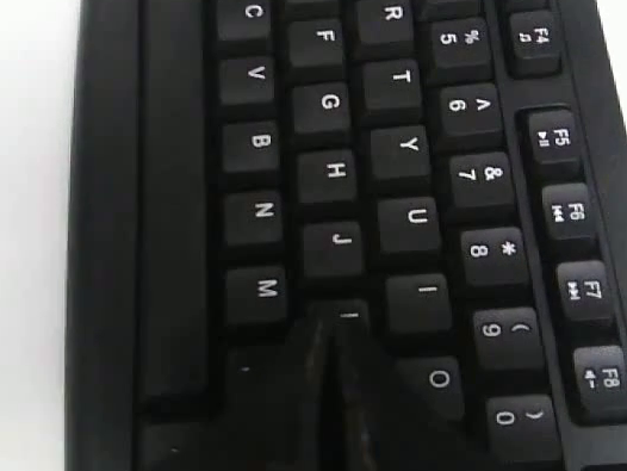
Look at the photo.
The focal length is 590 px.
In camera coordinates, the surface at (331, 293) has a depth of 13.8 cm.
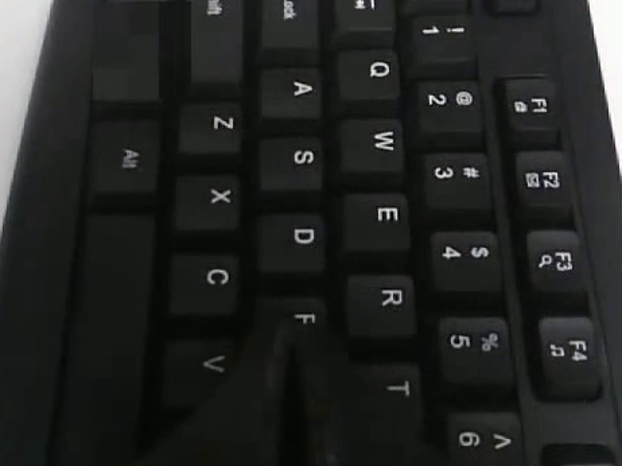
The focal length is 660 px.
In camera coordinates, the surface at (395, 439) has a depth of 7.8 cm.
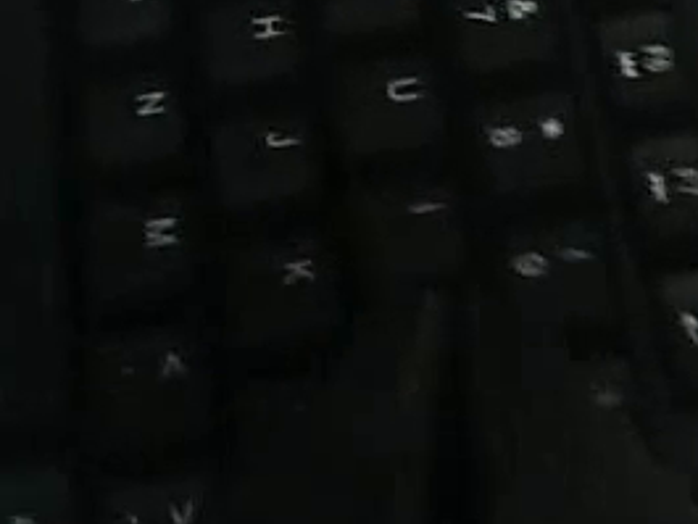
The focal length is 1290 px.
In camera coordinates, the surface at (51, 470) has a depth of 18.1 cm.
